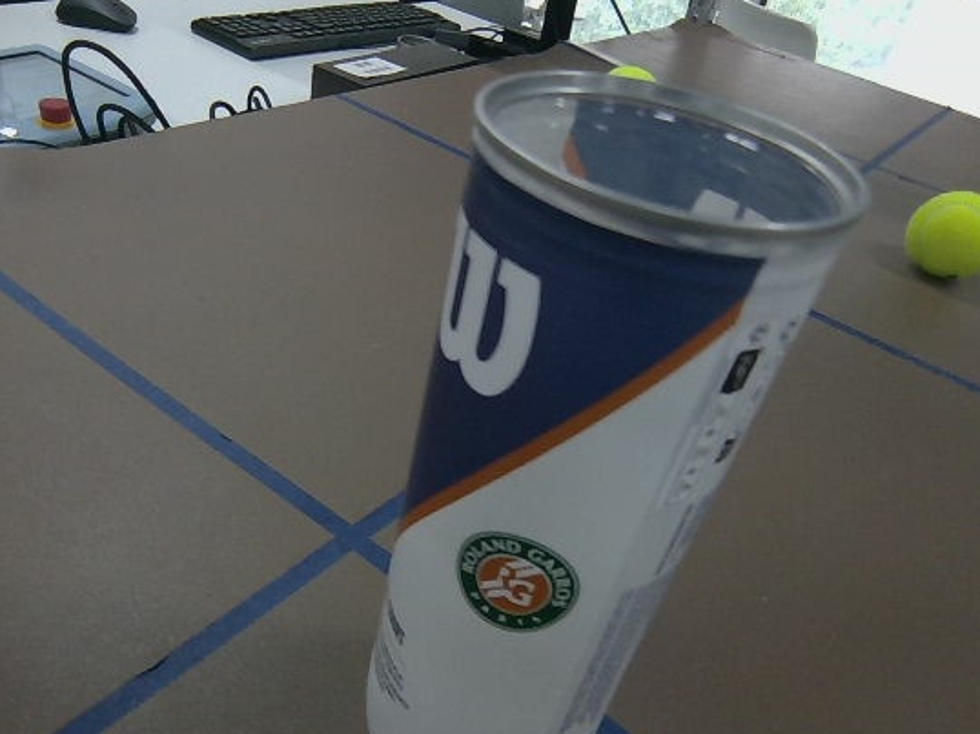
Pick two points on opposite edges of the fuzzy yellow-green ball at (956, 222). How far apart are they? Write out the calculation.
Real size ≈ 6.5 cm
Edge pixels: (956, 192), (956, 277)
Size in pixels = 277 - 192 = 85 px
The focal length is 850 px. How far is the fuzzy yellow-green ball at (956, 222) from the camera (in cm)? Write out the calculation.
Distance from the camera = focal length * real size / size in pixels = 850 * 6.5 / 85 = 65.0 cm
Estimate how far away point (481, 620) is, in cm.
20.3
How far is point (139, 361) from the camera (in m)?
0.427
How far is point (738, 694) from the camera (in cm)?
32.5
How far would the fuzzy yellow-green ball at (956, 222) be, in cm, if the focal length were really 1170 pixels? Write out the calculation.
Distance from the camera = focal length * real size / size in pixels = 1170 * 6.5 / 85 = 89.5 cm
